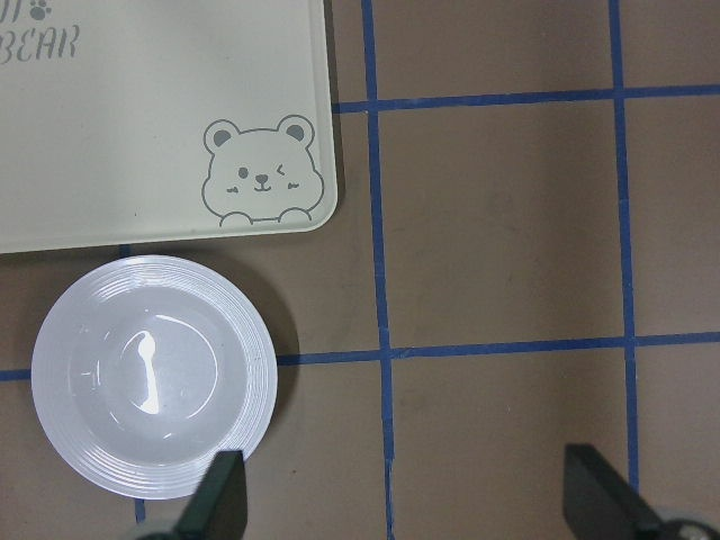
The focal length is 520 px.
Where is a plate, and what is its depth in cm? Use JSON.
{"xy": [155, 368], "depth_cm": 49.7}
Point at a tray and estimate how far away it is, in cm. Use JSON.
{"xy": [161, 118], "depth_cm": 49.2}
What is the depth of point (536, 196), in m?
0.50
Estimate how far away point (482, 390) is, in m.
0.51
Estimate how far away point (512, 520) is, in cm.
51.0
